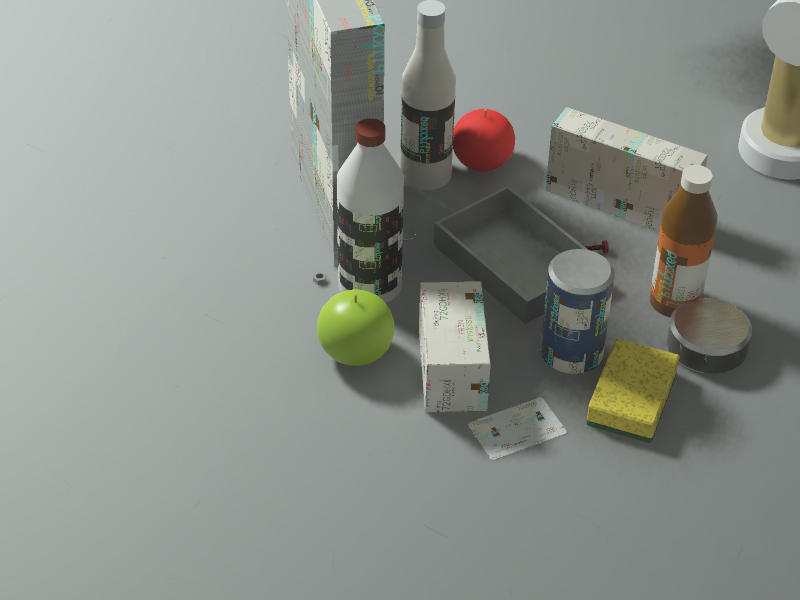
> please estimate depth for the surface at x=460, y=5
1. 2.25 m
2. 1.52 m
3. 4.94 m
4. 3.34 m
1.
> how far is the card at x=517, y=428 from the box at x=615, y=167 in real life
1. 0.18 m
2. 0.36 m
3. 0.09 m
2.
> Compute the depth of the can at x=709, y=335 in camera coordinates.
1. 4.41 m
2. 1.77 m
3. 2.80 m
2.
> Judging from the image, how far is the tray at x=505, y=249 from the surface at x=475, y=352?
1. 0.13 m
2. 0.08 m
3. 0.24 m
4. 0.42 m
3.
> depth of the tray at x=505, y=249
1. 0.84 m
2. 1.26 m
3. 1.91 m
3.
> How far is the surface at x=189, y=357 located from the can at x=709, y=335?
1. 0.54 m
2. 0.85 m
1.
